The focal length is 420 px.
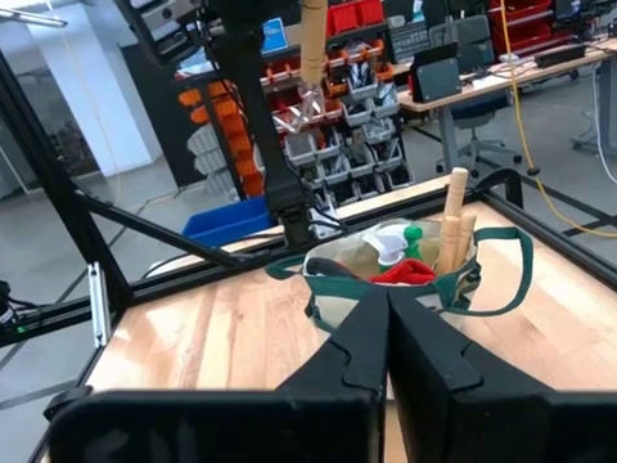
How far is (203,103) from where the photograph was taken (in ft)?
8.965

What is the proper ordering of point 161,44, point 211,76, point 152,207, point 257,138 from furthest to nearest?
point 152,207
point 211,76
point 257,138
point 161,44

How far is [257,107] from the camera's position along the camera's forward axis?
0.684 meters

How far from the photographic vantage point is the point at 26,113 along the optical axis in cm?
68.3

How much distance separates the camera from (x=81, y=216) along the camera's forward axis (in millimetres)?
749

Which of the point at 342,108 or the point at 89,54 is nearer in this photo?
the point at 342,108

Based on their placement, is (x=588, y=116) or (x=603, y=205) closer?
(x=603, y=205)

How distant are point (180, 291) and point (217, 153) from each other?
7.335ft

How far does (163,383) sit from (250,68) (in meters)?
0.481

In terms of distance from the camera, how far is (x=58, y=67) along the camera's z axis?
5.131 metres

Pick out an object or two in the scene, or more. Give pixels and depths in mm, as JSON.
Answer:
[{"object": "red glove", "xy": [404, 272], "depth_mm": 384}]

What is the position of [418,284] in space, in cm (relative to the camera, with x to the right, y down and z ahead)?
(10.0, 4.8, 36.6)

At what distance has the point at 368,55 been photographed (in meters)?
2.211

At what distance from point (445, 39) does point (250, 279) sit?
3.229m

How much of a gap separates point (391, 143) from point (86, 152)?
4622 millimetres

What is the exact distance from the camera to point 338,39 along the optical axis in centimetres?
216.3

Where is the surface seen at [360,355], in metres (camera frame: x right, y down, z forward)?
(0.009, 0.020, 0.068)

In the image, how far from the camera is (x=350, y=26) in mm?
2175
